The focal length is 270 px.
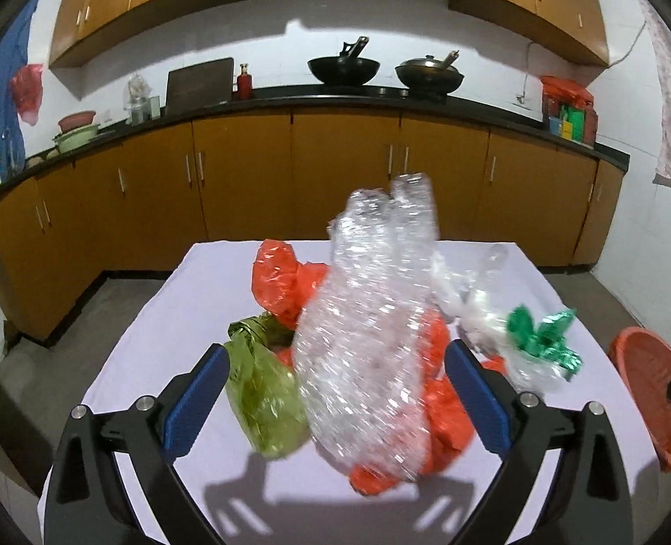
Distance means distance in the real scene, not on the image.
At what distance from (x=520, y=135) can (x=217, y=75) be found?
1.525 metres

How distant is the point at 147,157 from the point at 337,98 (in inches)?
31.40

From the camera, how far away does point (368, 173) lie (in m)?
0.954

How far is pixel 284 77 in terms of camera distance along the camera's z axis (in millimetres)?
1168

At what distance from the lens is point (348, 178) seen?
37.94 inches

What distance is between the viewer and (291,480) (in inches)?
5.86

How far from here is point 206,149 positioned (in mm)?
871

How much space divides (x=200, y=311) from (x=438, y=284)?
27.8 cm

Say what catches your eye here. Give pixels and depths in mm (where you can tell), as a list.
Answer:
- clear plastic wrap (370,334)
- orange bag (286,286): 212 mm
- desk (171,317): 283 mm

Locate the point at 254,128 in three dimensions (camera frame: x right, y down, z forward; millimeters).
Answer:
(-290, -513, 844)

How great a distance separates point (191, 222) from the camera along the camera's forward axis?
3.370 ft

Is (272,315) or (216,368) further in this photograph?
(272,315)

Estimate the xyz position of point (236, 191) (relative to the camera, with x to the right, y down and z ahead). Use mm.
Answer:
(-381, -309, 971)

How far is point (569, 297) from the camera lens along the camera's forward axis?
3.462 feet

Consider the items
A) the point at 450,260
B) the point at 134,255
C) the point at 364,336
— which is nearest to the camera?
the point at 364,336

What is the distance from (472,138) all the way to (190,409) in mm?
1131

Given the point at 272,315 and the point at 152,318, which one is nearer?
the point at 272,315

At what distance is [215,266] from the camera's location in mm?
382
